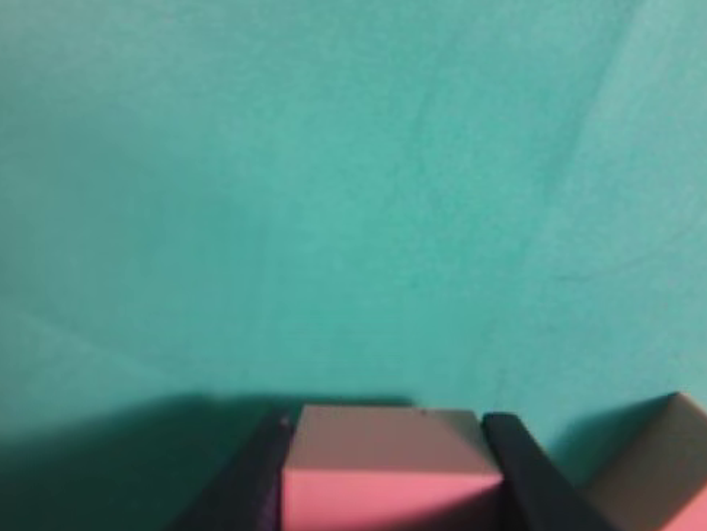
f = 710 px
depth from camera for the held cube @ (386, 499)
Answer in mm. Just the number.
95
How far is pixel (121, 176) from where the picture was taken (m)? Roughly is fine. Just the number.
0.15
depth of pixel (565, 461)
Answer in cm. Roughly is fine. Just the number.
14
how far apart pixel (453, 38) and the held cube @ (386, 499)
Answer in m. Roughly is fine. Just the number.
0.09
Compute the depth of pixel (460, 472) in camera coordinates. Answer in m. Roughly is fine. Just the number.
0.10
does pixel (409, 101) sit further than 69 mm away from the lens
yes
